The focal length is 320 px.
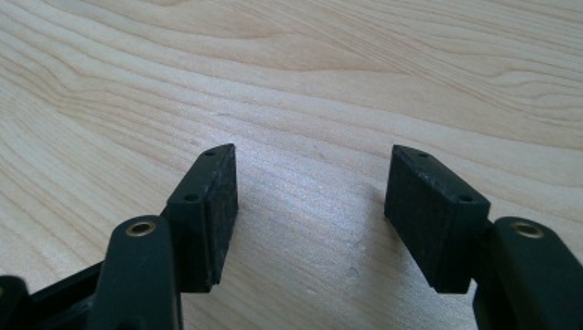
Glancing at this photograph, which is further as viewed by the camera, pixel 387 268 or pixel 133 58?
pixel 133 58

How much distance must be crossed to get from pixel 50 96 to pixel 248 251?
105 mm

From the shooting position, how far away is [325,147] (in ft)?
0.40

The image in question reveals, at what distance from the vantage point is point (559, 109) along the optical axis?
13.2 centimetres

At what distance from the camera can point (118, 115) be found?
124mm

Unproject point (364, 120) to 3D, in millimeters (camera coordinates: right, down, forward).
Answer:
(28, -18, 127)

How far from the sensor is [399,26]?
15.3cm

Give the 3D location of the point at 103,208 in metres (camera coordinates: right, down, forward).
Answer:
(-0.063, 0.015, 0.106)

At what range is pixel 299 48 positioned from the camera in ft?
0.47

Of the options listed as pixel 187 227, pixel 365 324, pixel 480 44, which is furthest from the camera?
pixel 480 44

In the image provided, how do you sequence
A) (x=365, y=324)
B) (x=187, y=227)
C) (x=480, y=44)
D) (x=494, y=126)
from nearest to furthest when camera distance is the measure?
(x=187, y=227) < (x=365, y=324) < (x=494, y=126) < (x=480, y=44)

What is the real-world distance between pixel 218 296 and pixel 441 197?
0.220 ft

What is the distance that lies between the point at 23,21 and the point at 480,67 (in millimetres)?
213

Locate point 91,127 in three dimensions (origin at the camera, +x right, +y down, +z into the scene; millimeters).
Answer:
(-77, -14, 121)

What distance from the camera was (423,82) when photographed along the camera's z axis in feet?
0.45

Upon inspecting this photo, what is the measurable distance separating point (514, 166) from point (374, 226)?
59 mm

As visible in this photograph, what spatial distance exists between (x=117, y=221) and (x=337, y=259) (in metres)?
0.07

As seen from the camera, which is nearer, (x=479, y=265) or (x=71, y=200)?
(x=479, y=265)

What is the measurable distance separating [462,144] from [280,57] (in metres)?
0.08

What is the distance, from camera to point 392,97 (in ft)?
0.43

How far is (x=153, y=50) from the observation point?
142 mm

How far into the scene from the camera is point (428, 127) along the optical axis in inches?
4.96

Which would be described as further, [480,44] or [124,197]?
[480,44]
